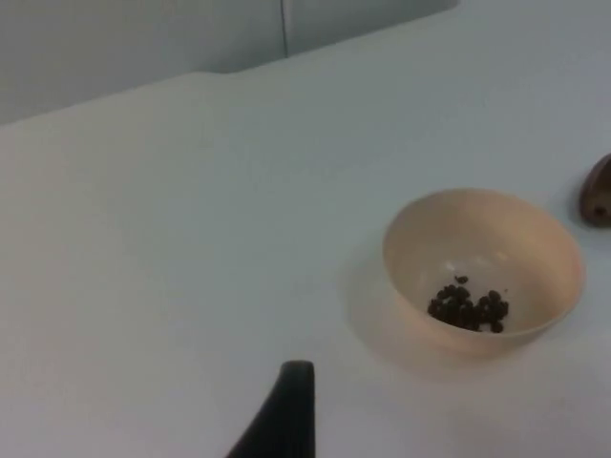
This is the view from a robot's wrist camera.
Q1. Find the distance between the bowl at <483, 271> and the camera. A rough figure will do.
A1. It's about 51 centimetres away.

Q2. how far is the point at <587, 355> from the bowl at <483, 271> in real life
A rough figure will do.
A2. About 10 centimetres apart.

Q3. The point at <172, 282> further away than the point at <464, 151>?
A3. No

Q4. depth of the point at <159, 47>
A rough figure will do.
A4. 71 centimetres from the camera.

